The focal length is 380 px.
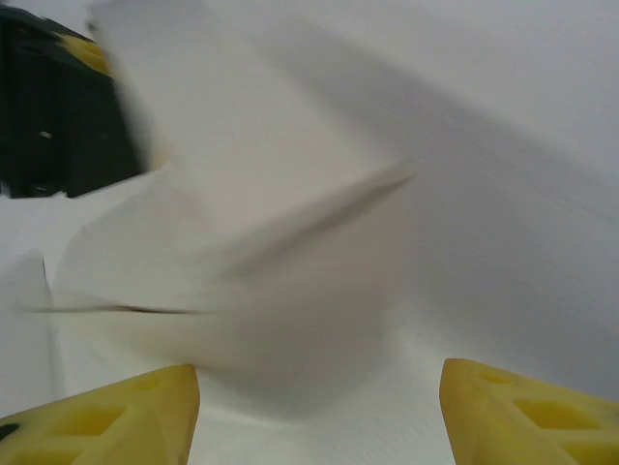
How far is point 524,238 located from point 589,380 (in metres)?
0.082

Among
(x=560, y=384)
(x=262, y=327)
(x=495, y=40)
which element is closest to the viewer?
(x=560, y=384)

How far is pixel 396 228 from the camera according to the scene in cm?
24.7

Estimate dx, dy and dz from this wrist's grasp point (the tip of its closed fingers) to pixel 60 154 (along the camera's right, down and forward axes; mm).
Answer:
(-96, -65, 49)

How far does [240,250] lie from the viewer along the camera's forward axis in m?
0.267

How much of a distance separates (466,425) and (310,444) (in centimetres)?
16.2

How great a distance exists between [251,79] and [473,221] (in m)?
0.211

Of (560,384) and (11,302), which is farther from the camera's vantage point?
(11,302)

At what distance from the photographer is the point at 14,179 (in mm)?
135

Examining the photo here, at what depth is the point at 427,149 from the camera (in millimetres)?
261

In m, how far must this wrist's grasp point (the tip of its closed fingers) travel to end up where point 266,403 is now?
0.154

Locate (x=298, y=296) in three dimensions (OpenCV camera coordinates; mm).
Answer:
(-8, 42, 247)

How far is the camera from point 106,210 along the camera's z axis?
1.002 feet

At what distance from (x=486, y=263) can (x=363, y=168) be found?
0.103 meters

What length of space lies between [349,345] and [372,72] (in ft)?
0.672

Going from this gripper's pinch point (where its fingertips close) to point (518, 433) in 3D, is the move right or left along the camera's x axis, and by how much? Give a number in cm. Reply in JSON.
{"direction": "right", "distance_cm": 3.2}

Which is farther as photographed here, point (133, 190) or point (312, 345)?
point (133, 190)

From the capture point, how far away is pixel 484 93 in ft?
0.871

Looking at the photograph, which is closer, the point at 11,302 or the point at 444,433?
the point at 444,433

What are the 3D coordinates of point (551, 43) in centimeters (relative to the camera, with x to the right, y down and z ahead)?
(17.2, -13.5, 26.7)

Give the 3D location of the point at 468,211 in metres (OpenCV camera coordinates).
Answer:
(0.100, -0.013, 0.241)

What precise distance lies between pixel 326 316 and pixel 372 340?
0.032 metres

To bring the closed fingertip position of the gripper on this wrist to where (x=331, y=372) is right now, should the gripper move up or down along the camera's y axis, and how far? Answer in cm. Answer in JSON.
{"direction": "down", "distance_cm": 4.8}

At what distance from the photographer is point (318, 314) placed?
240mm

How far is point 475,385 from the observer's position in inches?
2.98

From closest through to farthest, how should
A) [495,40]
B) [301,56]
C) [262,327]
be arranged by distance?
1. [262,327]
2. [495,40]
3. [301,56]

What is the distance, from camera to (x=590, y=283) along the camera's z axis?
0.212 meters
